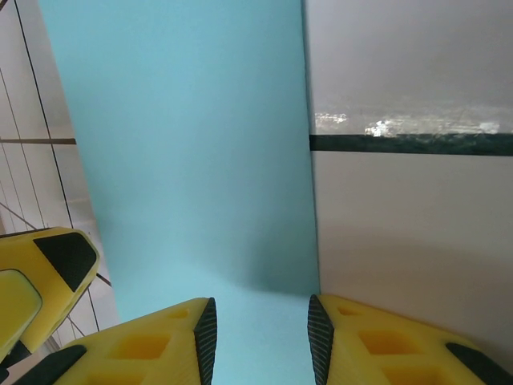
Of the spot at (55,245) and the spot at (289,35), the spot at (55,245) is higher.
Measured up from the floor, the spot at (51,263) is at 0.04 metres.
